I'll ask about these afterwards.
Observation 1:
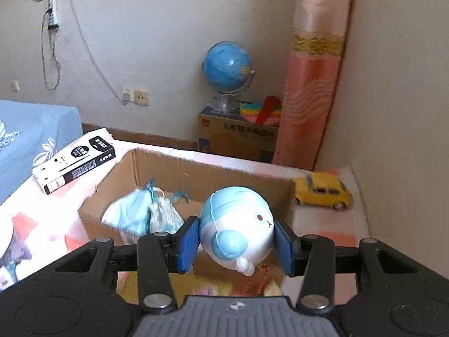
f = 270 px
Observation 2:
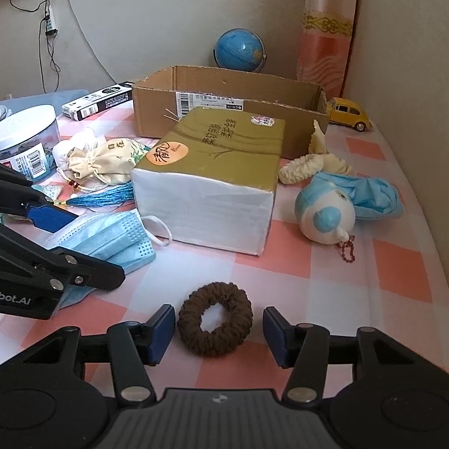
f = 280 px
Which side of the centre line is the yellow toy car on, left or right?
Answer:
right
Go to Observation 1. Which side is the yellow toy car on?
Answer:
right
